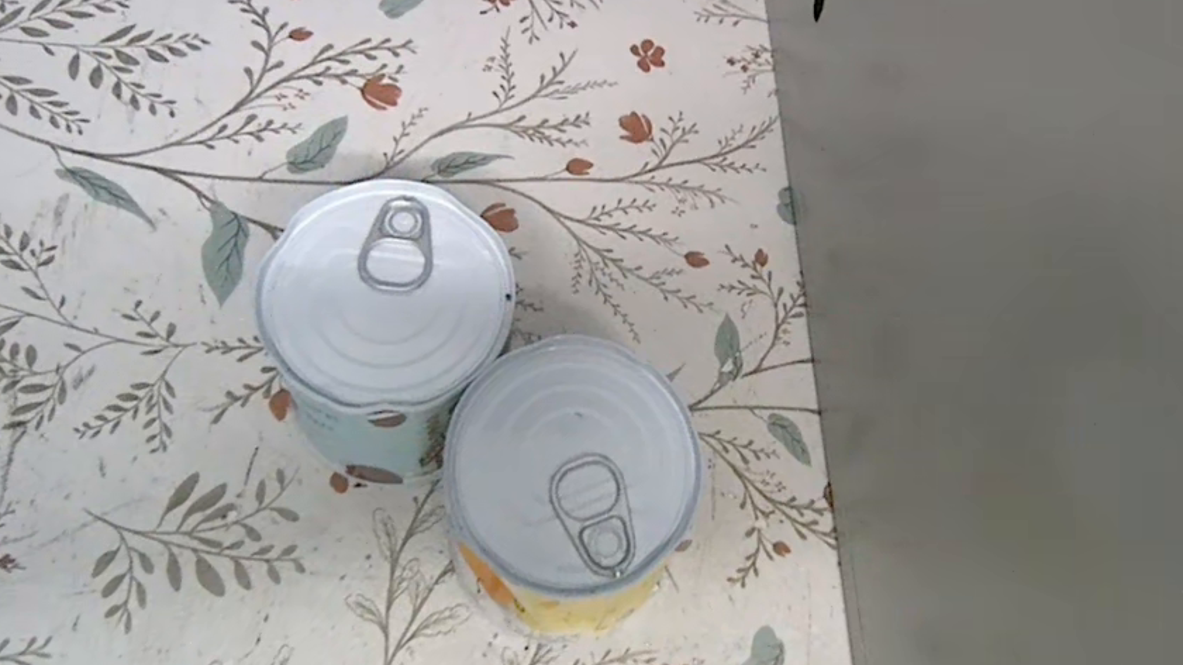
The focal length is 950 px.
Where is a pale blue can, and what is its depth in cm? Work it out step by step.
Location: (383, 306)
Edge pixels: (270, 251), (474, 380)
Size in pixels = √((474 − 270)² + (380 − 251)²) = 241 px
Actual size ≈ 7.3 cm
Distance = focal length × actual size ÷ size in pixels = 950 × 7.3 ÷ 241 = 28.8 cm
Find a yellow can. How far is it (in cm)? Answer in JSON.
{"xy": [572, 467], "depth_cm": 27.5}
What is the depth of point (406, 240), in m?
0.30
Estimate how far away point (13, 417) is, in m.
0.31
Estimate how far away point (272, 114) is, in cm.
37.6
